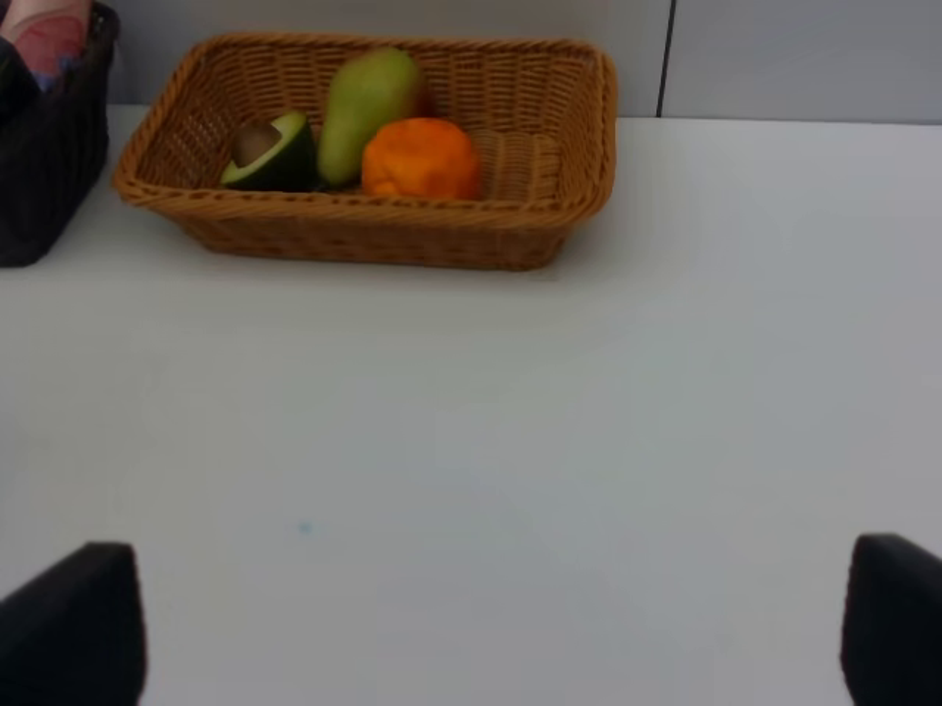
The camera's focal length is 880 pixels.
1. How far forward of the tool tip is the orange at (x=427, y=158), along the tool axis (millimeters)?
439 millimeters
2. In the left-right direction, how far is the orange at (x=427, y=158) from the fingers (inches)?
Left by 1.1 inches
